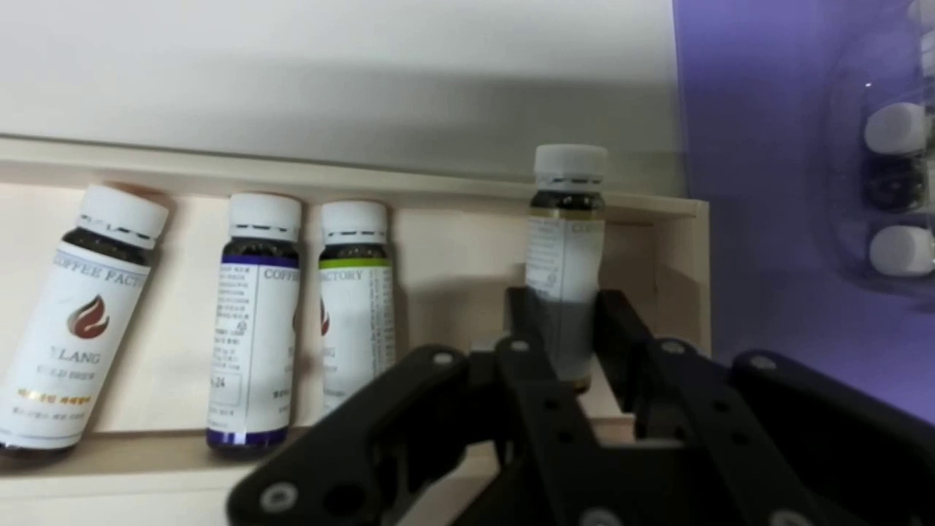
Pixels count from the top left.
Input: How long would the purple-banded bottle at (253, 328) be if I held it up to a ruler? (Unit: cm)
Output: 8.0
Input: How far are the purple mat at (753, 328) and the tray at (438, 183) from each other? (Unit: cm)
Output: 15.2
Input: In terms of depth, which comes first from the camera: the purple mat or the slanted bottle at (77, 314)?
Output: slanted bottle
